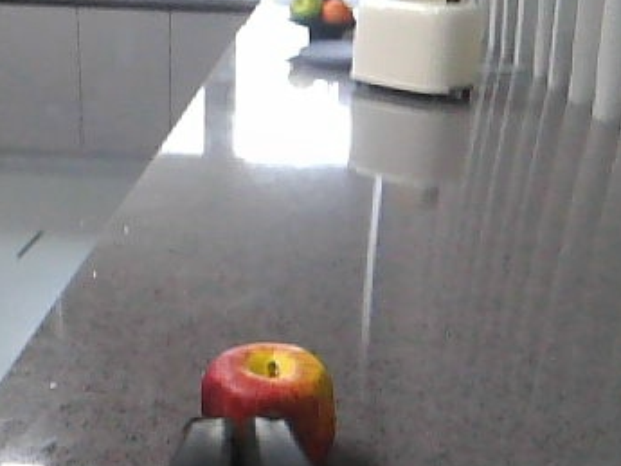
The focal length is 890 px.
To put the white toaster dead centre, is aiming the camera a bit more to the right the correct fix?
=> Yes
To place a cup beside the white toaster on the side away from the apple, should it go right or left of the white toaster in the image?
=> Right
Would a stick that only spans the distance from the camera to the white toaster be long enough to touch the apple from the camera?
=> Yes
